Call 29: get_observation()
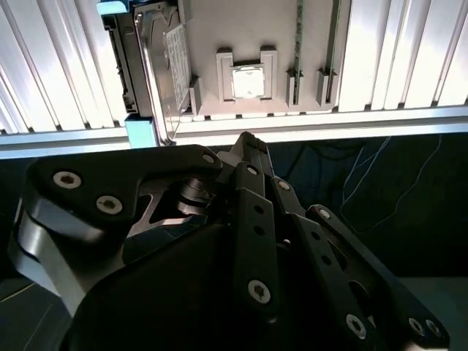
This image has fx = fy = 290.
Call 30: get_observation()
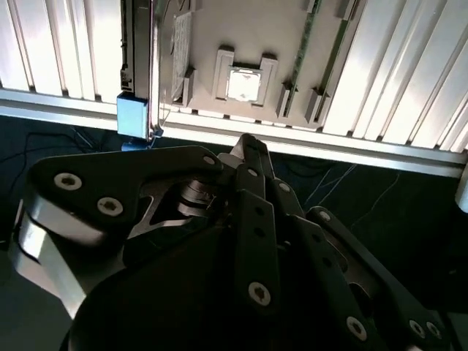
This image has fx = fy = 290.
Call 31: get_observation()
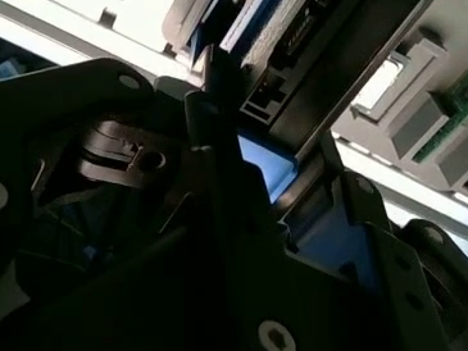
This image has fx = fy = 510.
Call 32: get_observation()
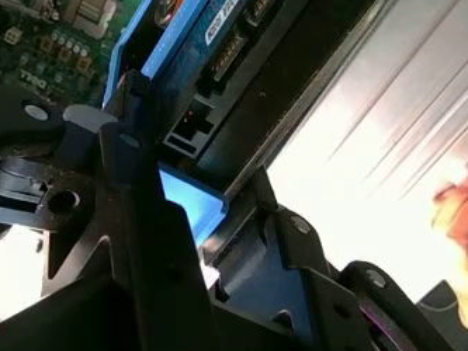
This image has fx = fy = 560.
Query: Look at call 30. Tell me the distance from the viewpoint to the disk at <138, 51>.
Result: The disk at <138, 51> sits about 17.7 cm away.
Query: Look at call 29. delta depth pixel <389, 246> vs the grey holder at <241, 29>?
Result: The gap is 137.3 cm.
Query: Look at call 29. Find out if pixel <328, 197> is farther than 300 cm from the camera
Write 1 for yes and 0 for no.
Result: 0
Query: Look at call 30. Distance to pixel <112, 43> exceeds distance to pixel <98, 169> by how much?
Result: Roughly 23.4 cm farther from the camera.
